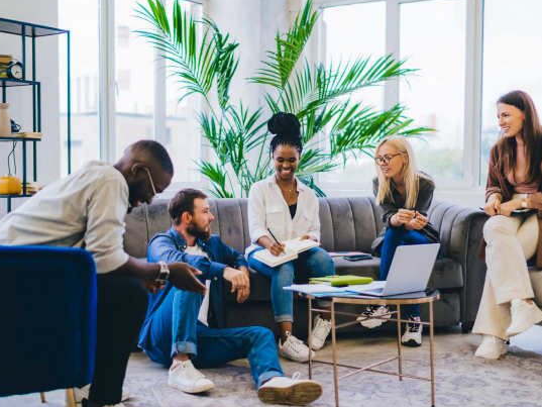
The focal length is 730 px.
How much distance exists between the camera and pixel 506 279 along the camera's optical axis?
12.1ft

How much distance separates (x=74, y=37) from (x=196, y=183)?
1.70m

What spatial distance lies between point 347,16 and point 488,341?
4148 mm

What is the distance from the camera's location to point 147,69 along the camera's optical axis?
652 cm

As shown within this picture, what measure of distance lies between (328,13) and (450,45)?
4.04 feet

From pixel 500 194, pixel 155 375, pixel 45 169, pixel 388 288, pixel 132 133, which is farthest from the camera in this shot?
pixel 132 133

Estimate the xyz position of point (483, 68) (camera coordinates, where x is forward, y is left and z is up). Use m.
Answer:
(6.44, -1.85, 1.17)

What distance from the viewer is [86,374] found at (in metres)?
2.36

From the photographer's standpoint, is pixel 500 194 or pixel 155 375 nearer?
pixel 155 375

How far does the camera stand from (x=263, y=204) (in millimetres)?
4030

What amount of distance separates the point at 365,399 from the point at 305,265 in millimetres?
1043

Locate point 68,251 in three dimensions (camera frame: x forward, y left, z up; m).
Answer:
(2.27, 0.64, -0.15)

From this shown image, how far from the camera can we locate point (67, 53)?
5.69 metres

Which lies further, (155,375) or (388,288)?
(155,375)

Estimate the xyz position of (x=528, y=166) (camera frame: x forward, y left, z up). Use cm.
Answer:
(391, -137, 20)

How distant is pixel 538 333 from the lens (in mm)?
4323

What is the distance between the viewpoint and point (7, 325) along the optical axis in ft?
7.29

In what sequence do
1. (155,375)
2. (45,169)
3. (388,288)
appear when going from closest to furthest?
(388,288), (155,375), (45,169)

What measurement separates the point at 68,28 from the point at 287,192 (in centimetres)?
280

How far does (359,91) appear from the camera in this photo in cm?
683

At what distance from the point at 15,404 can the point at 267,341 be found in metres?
1.04

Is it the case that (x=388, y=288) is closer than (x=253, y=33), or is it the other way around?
(x=388, y=288)

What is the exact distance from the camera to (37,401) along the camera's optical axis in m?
2.87
